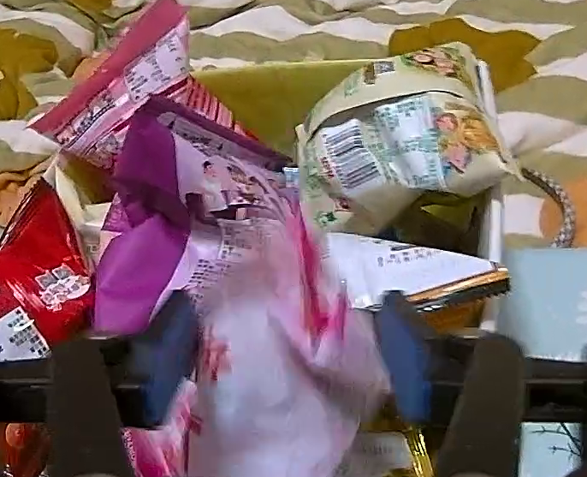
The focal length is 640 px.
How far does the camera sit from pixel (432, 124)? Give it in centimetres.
27.7 cm
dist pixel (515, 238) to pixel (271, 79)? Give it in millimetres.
361 mm
